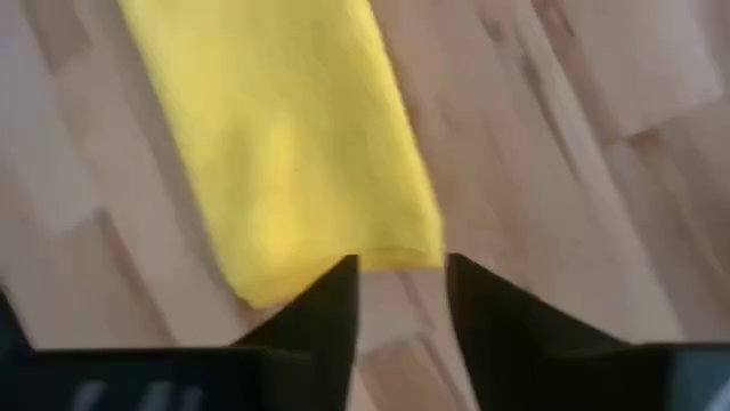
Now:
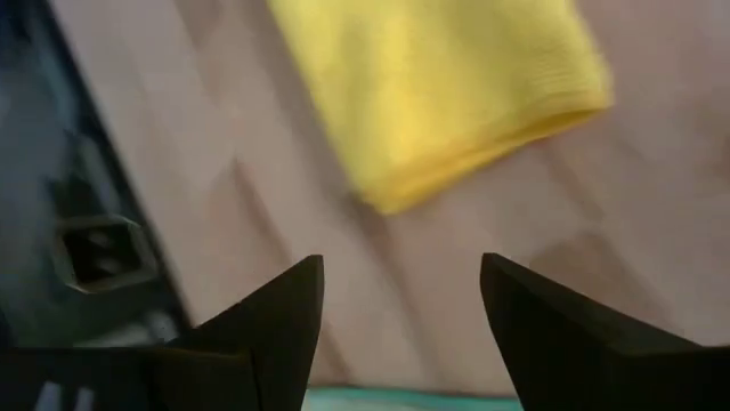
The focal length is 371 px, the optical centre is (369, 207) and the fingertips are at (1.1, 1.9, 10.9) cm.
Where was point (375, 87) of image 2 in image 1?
[255, 201]
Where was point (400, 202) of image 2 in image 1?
[271, 301]
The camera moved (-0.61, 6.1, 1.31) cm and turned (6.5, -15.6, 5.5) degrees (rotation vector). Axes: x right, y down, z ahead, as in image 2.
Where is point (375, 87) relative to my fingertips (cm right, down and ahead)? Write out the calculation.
Match in image 1: (255, 201)
Lens distortion: small
With the camera's turn undone = (255, 201) rotated by (-6.5, 15.6, -5.5) degrees = (361, 249)
Parallax in y = 249 − 87 = 162 px
Pixels from centre = 249 − 207 = 42 px
Depth = (focal length × move down − pixels from centre × move ahead) ÷ parallax = (371 × 6.1 − 42 × 1.31) ÷ 162 = (2263.1 − 55.02) ÷ 162 = 2208.08 ÷ 162 = 13.6 cm
Right of the camera = (x − centre x) × depth ÷ focal length = (375 − 369) × 13.6 ÷ 371 = 0.2 cm
Down from the camera = (y − centre y) × depth ÷ focal length = (87 − 207) × 13.6 ÷ 371 = -4.4 cm
From the fingertips = (right, down, depth) − fingertips = (0.2, -4.4, 13.6) − (1.1, 1.9, 10.9) = (-0.9, -6.3, 2.7) cm
Is that point where the fingertips would close? no
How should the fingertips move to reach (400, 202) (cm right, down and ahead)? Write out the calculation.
Match in image 1: (271, 301)
Lens distortion: small
With the camera's turn undone = (271, 301) rotated by (-6.5, 15.6, -5.5) degrees = (384, 348)
Parallax in y = 348 − 202 = 146 px
Pixels from centre = 348 − 207 = 141 px
Depth = (focal length × move down − pixels from centre × move ahead) ÷ parallax = (371 × 6.1 − 141 × 1.31) ÷ 146 = (2263.1 − 184.71) ÷ 146 = 2078.39 ÷ 146 = 14.2 cm
Right of the camera = (x − centre x) × depth ÷ focal length = (400 − 369) × 14.2 ÷ 371 = 1.2 cm
Down from the camera = (y − centre y) × depth ÷ focal length = (202 − 207) × 14.2 ÷ 371 = -0.2 cm
From the fingertips = (right, down, depth) − fingertips = (1.2, -0.2, 14.2) − (1.1, 1.9, 10.9) = (0.1, -2.1, 3.3) cm
Is that point where the fingertips would close? no
